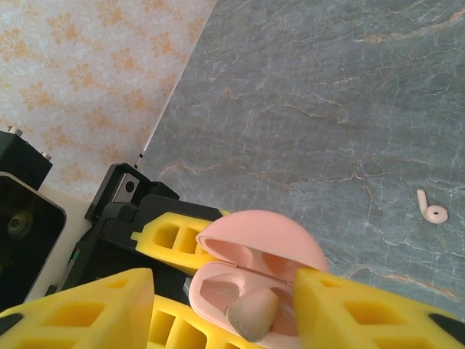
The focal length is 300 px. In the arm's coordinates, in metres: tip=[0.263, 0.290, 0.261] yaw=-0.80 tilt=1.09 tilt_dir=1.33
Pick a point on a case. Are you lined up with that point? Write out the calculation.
Case: at (261, 247)
Spot straight below the gripper: (249, 282)
Gap right in the picture: about 0.010 m
Gap up in the picture: about 0.009 m
Picture right, in the arm's axes = (cos(yaw), sin(yaw)) = (cos(-0.80), sin(-0.80)) = (0.697, -0.717)
Picture up, in the arm's axes = (-sin(yaw), cos(yaw)) = (0.717, 0.697)
Move = gap right * picture right + gap up * picture up = 0.010 * (0.697, -0.717) + 0.009 * (0.717, 0.697) = (0.013, -0.001) m
New position = tip + move = (0.263, 0.290) + (0.013, -0.001) = (0.276, 0.289) m
Distance to move = sqrt(0.013^2 + (-0.001)^2) = 0.013 m
Lined up (within 0.02 m)? 0.013 < 0.02, so yes
